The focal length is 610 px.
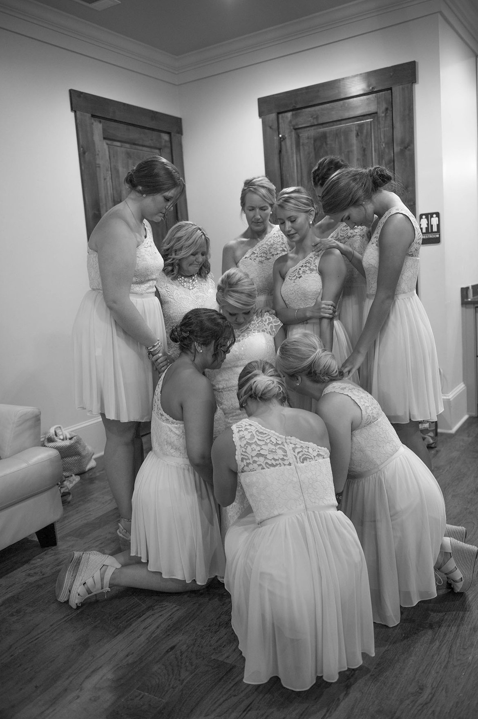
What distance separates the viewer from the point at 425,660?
1856 mm

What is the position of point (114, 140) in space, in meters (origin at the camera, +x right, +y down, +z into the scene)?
(-0.89, -1.57, 4.34)

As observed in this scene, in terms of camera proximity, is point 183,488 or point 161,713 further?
point 183,488

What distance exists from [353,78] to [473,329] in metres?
1.99

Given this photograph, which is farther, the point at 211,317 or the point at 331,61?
the point at 331,61

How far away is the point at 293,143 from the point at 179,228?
2223mm

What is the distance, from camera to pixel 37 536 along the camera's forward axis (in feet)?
9.31

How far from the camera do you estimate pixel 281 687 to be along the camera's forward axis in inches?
69.9

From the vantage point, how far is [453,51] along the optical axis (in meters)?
4.07

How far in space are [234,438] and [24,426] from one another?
145 cm

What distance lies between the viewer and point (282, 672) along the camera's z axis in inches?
67.5

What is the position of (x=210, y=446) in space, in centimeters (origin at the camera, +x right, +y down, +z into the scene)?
(-11, 32, 222)

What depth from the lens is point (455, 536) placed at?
8.25 feet

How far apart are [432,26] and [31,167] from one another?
8.73 ft

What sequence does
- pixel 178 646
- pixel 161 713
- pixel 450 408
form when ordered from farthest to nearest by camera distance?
pixel 450 408, pixel 178 646, pixel 161 713

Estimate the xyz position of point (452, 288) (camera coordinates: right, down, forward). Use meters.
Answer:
(1.49, -0.50, 4.23)

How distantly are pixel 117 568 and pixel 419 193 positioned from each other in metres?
3.04

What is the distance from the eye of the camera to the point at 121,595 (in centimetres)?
236

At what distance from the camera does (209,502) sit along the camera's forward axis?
2.29m

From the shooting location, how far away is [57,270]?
3943 mm

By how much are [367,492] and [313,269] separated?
0.97m

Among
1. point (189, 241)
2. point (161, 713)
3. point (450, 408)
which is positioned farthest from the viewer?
point (450, 408)

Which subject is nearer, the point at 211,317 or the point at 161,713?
the point at 161,713
